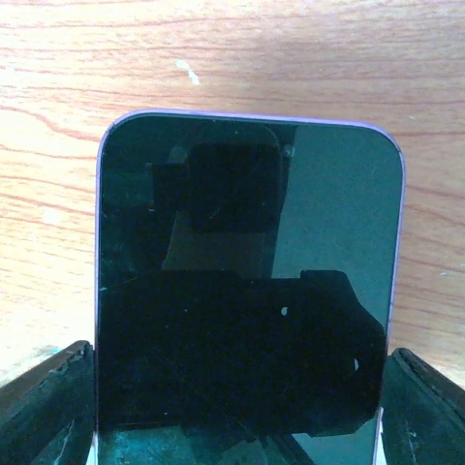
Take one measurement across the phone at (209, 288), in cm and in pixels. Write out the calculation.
Physical size ≈ 6.9 cm
Edge pixels: (96, 287), (392, 290)
Apparent size = √((392 − 96)² + (290 − 287)²) = 296 px
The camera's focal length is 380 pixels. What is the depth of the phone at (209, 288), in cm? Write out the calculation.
Distance = focal length × physical size / apparent size = 380 × 6.9 / 296 = 8.9 cm
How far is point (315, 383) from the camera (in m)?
0.09
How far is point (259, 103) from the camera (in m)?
0.12
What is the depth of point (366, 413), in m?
0.08
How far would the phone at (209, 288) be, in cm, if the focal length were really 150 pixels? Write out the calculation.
Distance = focal length × physical size / apparent size = 150 × 6.9 / 296 = 3.5 cm
